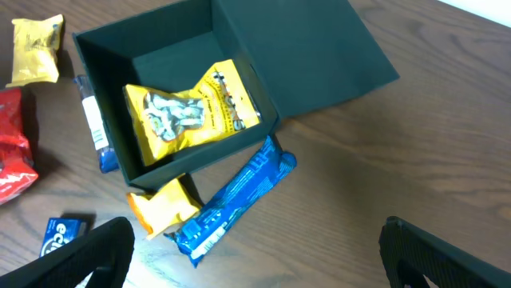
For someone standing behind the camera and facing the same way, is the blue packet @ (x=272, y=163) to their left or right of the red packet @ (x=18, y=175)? right
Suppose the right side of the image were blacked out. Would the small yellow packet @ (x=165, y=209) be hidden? no
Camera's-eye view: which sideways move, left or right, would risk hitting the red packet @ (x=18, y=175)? left
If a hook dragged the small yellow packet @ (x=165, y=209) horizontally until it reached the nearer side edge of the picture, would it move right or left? left
